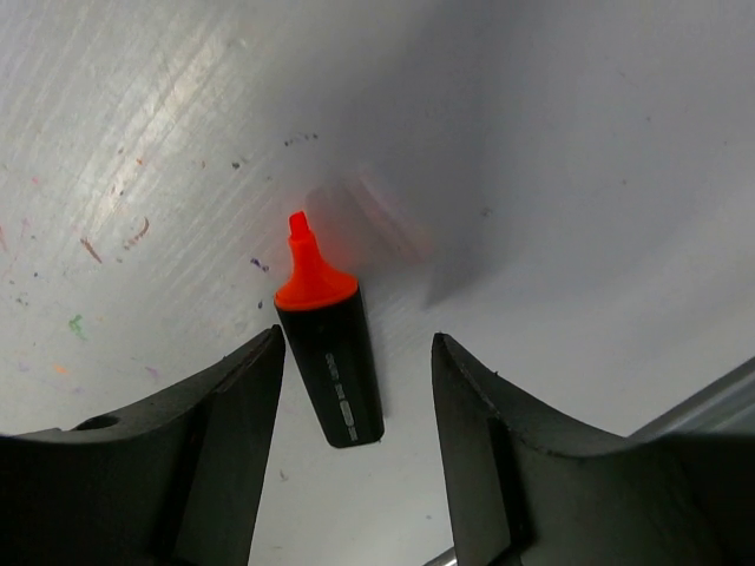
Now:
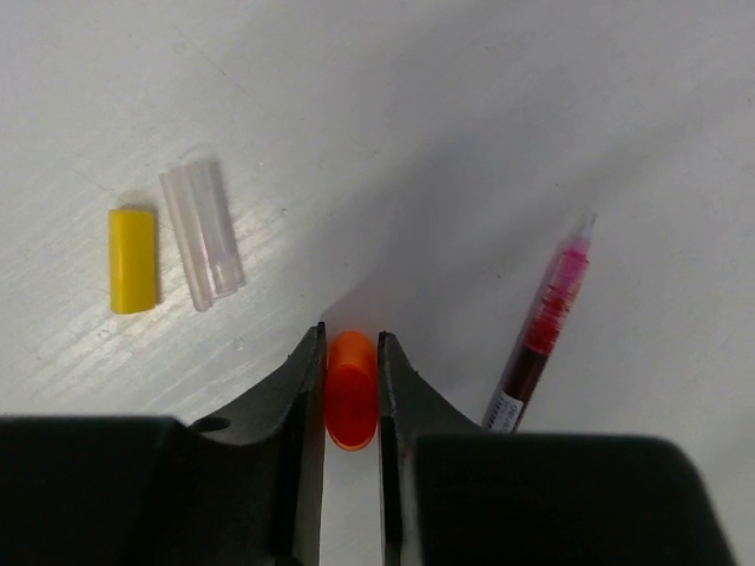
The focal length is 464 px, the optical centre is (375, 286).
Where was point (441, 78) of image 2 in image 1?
out of view
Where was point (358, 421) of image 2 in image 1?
moved
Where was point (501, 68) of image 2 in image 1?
out of view
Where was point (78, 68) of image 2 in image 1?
out of view
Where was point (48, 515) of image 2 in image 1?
on the gripper
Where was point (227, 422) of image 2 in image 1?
on the gripper
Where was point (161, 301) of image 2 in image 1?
out of view
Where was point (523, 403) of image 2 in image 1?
out of view
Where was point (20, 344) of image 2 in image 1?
out of view
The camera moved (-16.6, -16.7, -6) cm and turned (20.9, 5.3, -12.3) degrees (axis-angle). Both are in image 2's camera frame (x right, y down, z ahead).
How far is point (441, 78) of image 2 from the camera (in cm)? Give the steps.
In image 1: out of view, so can't triangulate
Depth by eye ≈ 14.0 cm
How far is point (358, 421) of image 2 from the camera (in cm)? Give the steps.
In image 1: it moved, so can't triangulate
Depth by eye ≈ 12.8 cm
